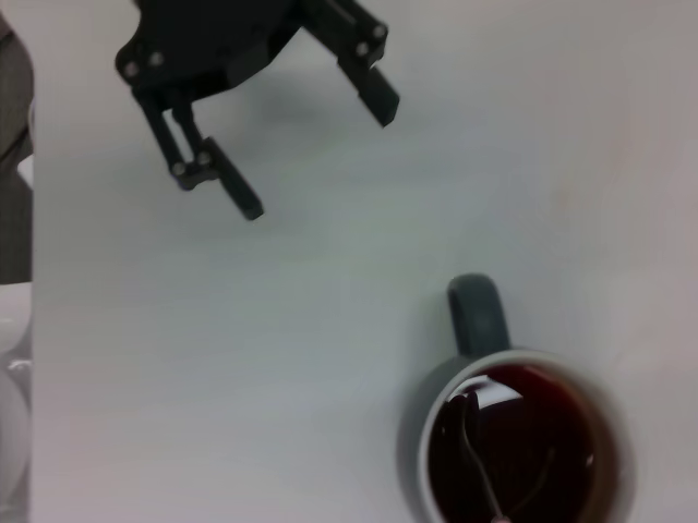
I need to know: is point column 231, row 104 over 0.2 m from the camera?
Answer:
yes
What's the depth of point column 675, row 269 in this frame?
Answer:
0.334 m
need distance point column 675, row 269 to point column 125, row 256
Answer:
0.281 m
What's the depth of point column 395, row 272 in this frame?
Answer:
0.340 m
